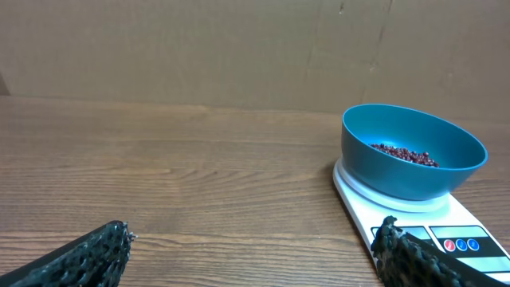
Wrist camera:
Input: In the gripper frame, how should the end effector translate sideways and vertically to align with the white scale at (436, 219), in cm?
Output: 21.8 cm right, 14.5 cm down
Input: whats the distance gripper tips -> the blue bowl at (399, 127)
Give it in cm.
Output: 38.9 cm
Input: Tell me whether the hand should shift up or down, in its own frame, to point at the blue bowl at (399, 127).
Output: down
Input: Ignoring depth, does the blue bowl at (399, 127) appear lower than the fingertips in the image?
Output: no
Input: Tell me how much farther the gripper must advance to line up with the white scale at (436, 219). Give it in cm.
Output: 16.7 cm
